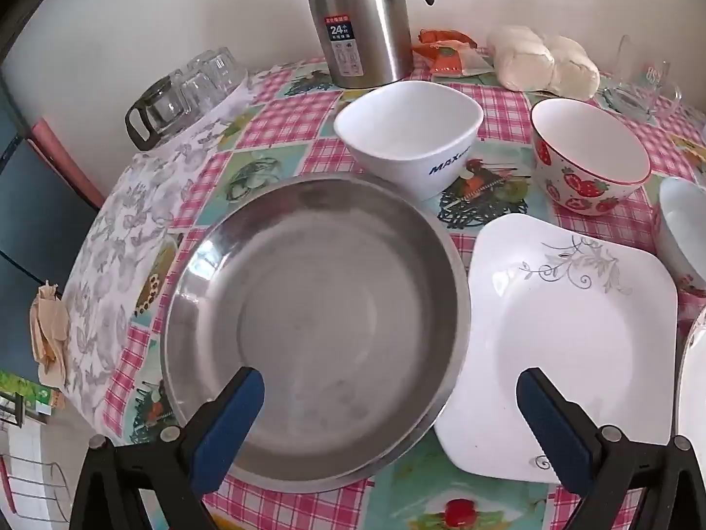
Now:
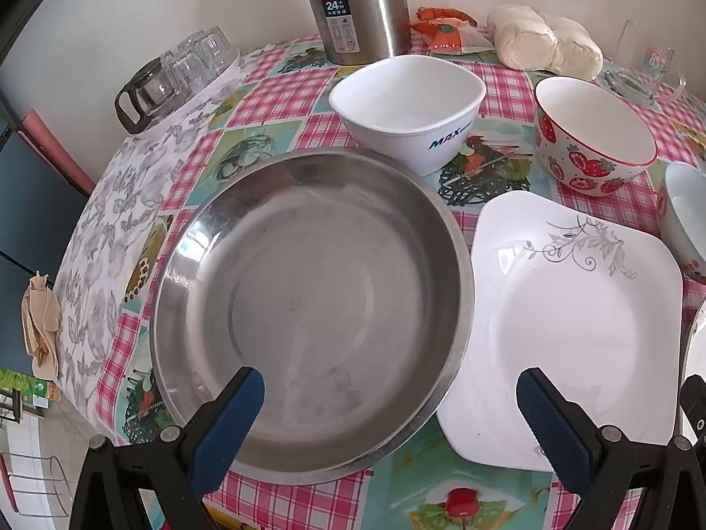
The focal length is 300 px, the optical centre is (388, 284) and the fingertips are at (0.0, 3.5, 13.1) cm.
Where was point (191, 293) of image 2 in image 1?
[201, 309]
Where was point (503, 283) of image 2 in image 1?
[499, 303]
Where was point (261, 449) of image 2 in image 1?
[266, 458]
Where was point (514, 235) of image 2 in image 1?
[510, 257]
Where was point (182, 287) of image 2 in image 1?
[192, 303]
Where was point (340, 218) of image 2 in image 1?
[344, 241]
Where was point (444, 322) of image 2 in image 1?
[442, 340]
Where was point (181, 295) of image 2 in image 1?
[191, 311]
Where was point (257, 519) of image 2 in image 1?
[261, 527]
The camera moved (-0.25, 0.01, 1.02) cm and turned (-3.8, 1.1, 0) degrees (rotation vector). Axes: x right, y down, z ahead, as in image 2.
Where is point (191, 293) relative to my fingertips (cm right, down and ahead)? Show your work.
Same point in image 1: (201, 309)
Lens distortion: too large to triangulate
Depth by eye ≈ 20.6 cm
Right of the camera ≈ -16.0 cm
Down from the camera ≈ 0.7 cm
Offset = (right, down, depth) - fingertips = (-16.0, 0.7, 20.6) - (0.0, 3.5, 13.1) = (-16.0, -2.8, 7.5) cm
Is that point where the fingertips would close? no
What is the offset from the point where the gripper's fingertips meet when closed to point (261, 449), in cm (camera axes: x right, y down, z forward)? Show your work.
Same point in image 1: (266, 458)
Lens distortion: too large to triangulate
Depth by eye ≈ 15.6 cm
Right of the camera ≈ -8.0 cm
Down from the camera ≈ 10.4 cm
Offset = (right, down, depth) - fingertips = (-8.0, 10.4, 15.6) - (0.0, 3.5, 13.1) = (-8.0, 6.9, 2.5) cm
Is that point where the fingertips would close? no
